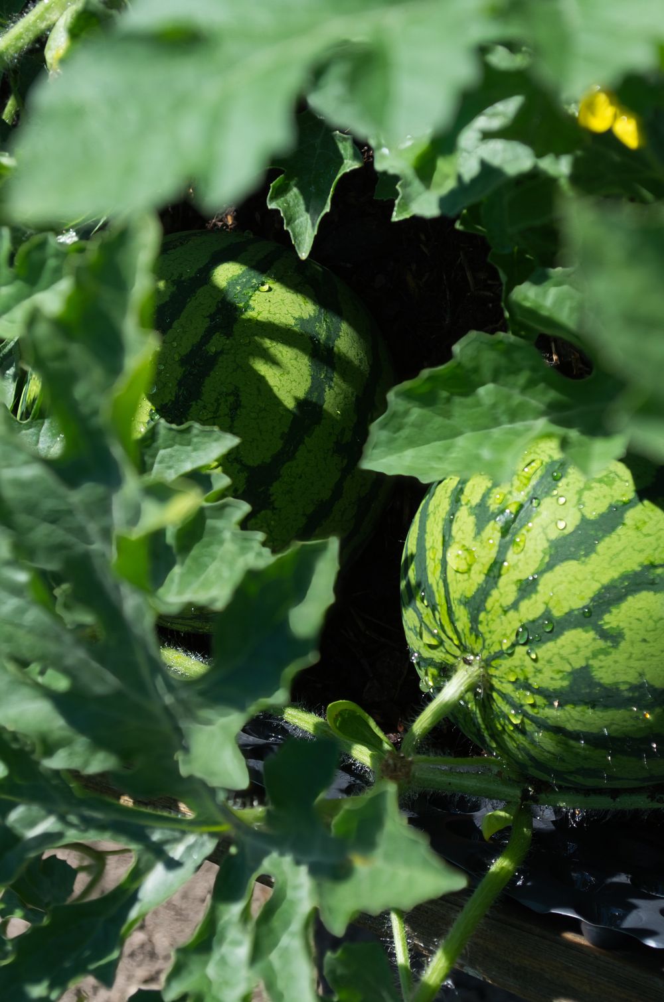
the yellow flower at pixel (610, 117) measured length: 0.036 meters
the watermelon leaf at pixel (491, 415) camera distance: 0.678 meters
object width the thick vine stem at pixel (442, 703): 0.011 meters
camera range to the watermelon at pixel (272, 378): 0.889 meters
